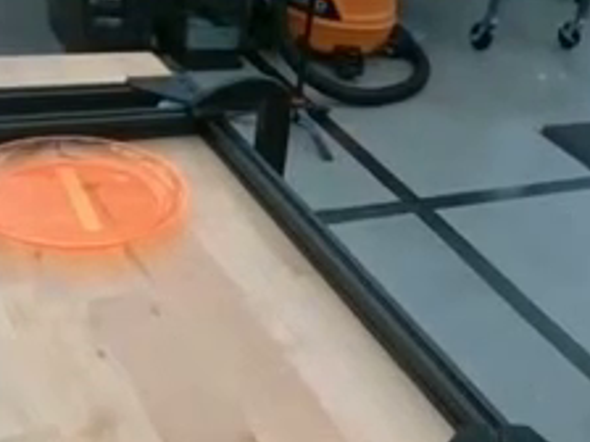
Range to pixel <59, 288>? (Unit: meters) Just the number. 0.536
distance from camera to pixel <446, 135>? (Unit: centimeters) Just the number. 265.1
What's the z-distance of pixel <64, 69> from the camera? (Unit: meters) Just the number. 0.773
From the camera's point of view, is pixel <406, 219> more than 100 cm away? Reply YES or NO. YES
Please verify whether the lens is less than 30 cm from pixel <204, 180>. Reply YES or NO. NO
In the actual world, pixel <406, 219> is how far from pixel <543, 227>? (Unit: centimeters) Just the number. 38.7
